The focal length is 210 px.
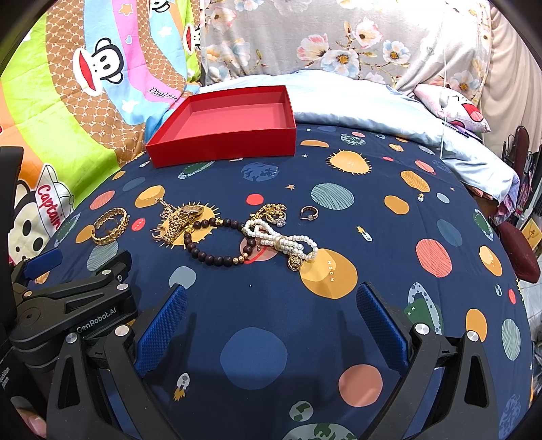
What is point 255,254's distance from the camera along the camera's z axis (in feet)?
0.579

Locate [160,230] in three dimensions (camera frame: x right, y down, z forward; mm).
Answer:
(-118, 3, 200)

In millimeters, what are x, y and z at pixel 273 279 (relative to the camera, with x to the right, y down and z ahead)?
(1, 40, 158)

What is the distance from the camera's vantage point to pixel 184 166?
30.2 cm

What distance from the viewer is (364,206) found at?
21.7cm

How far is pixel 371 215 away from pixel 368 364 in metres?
0.151

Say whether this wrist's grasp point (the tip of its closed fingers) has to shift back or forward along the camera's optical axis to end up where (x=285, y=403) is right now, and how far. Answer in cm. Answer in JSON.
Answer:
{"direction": "back", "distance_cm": 3.8}

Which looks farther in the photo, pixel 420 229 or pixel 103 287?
pixel 420 229

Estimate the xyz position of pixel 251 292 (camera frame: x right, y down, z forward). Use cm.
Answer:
(-1.5, 4.8, 15.0)

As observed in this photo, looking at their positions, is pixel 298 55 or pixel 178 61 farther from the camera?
pixel 298 55

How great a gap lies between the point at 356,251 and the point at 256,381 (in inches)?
5.15

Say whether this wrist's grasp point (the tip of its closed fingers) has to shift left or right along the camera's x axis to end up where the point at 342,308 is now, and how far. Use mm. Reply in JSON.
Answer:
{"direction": "right", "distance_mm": 50}

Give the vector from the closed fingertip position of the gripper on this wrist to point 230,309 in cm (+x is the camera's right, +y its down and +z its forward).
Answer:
(-3.1, 2.2, 1.1)

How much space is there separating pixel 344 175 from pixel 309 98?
41.7 cm

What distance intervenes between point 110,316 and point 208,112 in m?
0.487

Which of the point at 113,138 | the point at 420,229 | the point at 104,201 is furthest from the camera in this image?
the point at 113,138

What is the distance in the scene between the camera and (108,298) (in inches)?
3.28

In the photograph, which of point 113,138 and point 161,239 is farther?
point 113,138

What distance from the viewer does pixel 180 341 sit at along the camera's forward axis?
0.120 m

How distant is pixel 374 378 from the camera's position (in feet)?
0.317

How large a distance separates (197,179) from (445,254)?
314 millimetres

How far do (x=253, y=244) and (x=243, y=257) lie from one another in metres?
0.015

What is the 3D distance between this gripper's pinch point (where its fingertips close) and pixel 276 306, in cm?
2.3

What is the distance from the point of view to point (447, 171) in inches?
11.94

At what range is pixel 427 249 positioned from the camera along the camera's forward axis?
0.552ft

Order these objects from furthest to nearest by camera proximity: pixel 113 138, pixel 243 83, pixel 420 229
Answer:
pixel 243 83 > pixel 113 138 > pixel 420 229

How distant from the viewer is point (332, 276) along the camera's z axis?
0.157 meters
